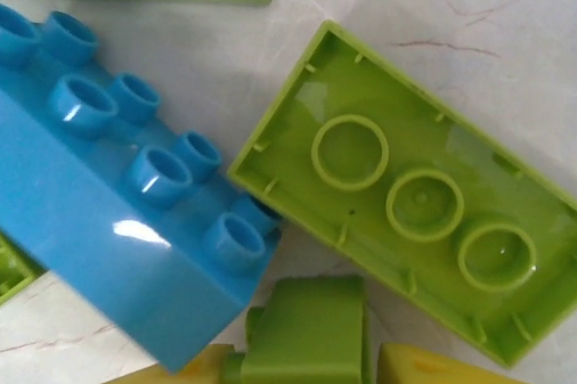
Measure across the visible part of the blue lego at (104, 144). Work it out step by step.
Actual size ≈ 3.6 cm
Opposite edges: (18, 243), (153, 90)
Size in the image = √((153 − 18)² + (243 − 90)²) = 204 px
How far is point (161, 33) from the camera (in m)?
0.088
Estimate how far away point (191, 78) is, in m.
0.089
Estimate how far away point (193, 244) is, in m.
0.068
